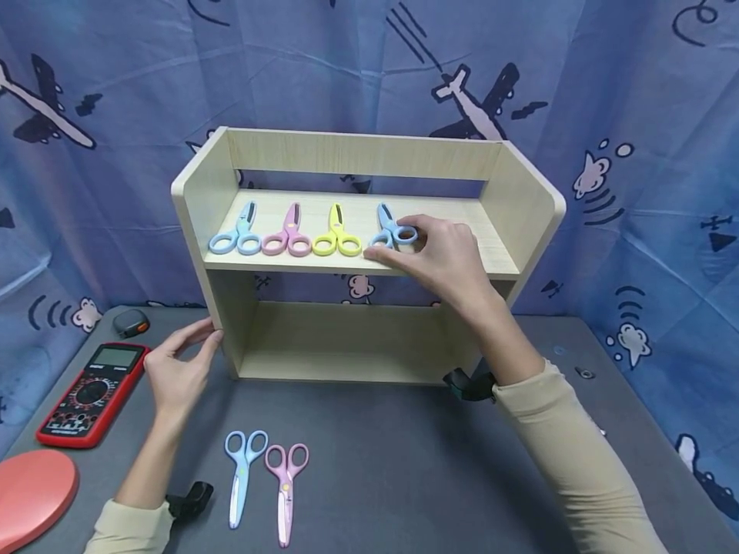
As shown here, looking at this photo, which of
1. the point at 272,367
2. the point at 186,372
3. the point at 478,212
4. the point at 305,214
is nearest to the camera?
the point at 186,372

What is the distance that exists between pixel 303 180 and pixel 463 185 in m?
0.265

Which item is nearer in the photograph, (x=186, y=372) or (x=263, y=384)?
(x=186, y=372)

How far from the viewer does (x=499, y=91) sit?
541mm

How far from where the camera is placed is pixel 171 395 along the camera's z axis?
1.449ft

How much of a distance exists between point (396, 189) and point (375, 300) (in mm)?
279

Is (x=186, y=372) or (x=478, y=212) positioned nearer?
(x=186, y=372)

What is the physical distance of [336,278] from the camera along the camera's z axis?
0.739m

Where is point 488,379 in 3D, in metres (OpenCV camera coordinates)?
(0.130, 0.124, 0.412)

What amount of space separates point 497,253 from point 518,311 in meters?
0.360

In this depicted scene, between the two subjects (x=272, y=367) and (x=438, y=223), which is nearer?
(x=438, y=223)

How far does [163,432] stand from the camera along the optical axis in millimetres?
421

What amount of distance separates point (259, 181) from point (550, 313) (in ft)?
2.170

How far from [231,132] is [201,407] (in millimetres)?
471

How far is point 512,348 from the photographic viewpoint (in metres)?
0.371

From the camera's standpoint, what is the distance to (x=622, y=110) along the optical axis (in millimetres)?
573

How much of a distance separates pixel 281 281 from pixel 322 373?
0.740 ft

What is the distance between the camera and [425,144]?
53.1cm

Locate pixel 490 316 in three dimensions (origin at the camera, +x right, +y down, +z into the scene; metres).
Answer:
(0.120, 0.043, 0.378)

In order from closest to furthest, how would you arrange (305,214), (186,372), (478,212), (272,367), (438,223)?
1. (438,223)
2. (186,372)
3. (305,214)
4. (478,212)
5. (272,367)

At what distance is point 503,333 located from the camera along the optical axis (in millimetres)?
375

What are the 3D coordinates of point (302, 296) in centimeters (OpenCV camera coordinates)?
(-14.2, 4.5, 76.9)

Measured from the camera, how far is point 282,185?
59.6 centimetres
